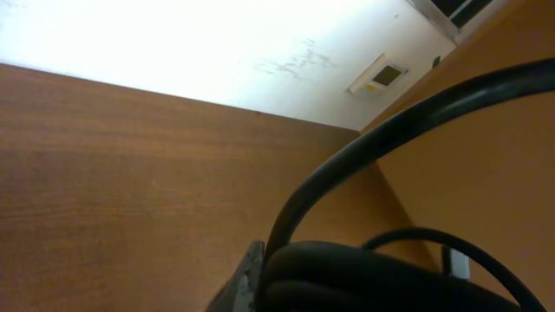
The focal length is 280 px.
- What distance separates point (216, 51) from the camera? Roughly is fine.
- ~0.51 m.
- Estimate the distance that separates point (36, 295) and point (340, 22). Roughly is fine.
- ~0.60 m.
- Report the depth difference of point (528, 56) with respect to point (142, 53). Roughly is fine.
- ~0.20 m.
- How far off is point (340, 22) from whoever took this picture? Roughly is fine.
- ~0.55 m.
